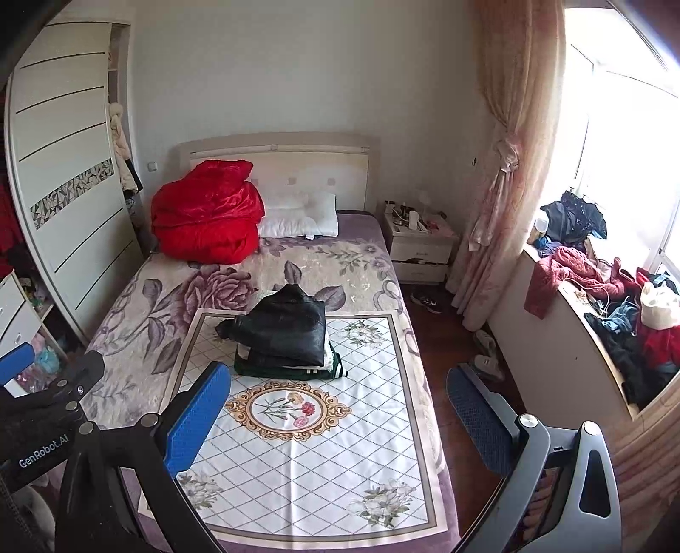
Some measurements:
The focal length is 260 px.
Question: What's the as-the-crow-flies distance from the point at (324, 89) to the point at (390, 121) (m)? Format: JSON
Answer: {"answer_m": 0.61}

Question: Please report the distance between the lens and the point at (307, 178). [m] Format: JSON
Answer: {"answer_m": 2.14}

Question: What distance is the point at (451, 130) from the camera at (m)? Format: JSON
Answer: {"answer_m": 1.88}

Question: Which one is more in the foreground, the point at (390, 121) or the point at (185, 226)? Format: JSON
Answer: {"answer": "point at (185, 226)"}

